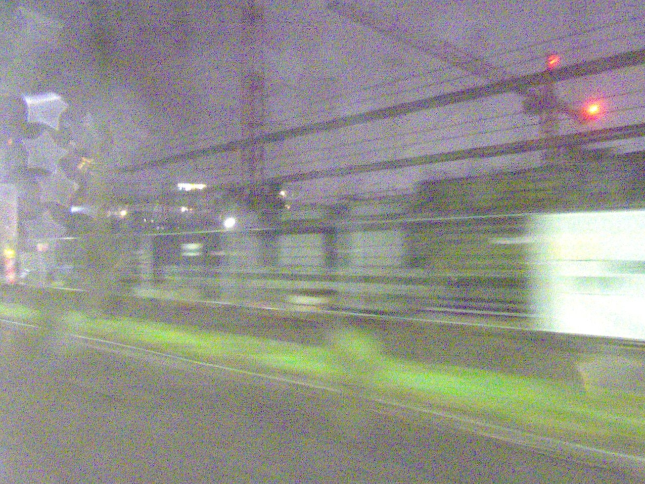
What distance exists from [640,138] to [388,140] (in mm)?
7629

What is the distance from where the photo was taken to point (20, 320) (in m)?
10.5

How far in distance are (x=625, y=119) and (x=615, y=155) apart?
2.19m

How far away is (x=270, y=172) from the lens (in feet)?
73.9

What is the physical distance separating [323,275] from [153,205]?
12709mm

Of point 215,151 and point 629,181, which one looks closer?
point 629,181

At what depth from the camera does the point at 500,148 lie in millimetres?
16696

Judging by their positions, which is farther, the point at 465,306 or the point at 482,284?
the point at 482,284

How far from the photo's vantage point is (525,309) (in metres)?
12.2

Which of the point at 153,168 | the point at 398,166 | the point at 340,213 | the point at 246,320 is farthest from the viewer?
the point at 153,168

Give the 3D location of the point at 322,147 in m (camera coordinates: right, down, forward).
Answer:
(-0.03, -3.82, 20.59)

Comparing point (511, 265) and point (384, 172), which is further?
point (384, 172)

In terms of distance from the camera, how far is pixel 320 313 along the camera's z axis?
11.8 meters

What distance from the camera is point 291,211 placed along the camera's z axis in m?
23.2

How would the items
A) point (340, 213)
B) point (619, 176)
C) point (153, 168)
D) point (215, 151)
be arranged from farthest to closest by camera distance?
point (153, 168) → point (215, 151) → point (340, 213) → point (619, 176)

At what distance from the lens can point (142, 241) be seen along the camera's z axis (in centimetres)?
1380

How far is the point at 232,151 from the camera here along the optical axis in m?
24.3

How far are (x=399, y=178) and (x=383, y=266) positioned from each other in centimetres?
353

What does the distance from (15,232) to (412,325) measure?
52.2 metres

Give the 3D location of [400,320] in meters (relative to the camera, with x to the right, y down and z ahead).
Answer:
(1.69, 1.66, 11.01)

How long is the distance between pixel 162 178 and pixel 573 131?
21.4 m

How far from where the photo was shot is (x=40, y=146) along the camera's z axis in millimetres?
19924

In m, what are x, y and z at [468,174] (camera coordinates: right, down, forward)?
(5.21, -2.37, 18.39)
